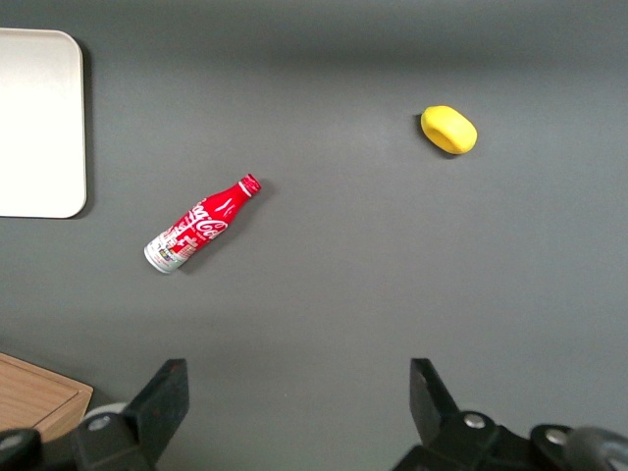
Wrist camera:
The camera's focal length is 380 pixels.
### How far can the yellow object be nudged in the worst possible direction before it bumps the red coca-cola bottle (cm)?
24.3

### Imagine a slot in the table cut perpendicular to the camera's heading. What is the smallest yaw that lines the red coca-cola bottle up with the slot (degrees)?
37

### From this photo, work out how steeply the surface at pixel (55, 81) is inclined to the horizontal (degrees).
3

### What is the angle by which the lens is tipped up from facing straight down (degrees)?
4

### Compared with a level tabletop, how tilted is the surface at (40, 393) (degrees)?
88

